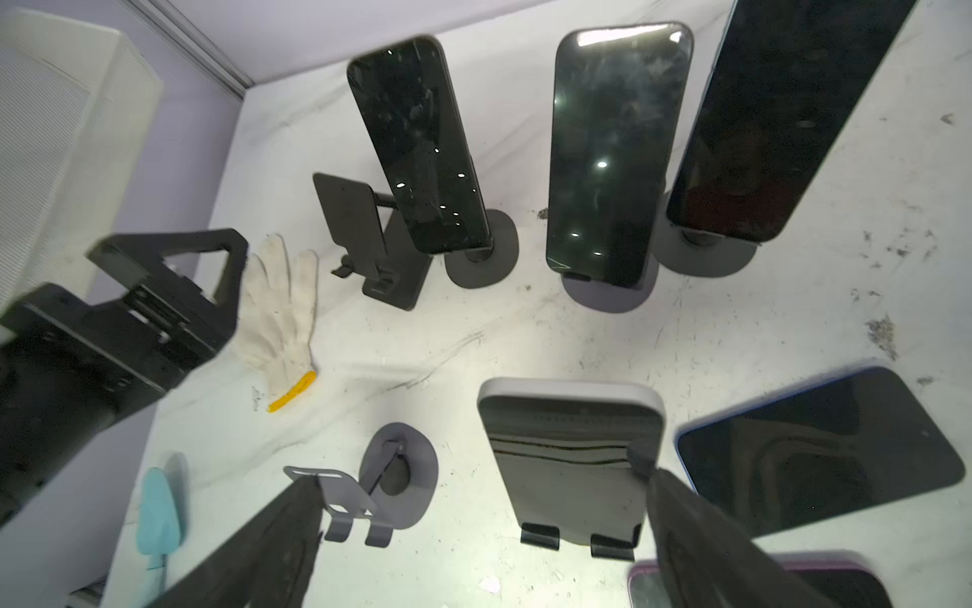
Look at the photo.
How much farther forward along the tool axis is the white glove at (278, 310) than the fingertips? No need to be exact.
30 cm
to reach the white glove at (278, 310) do the jaws go right?
No
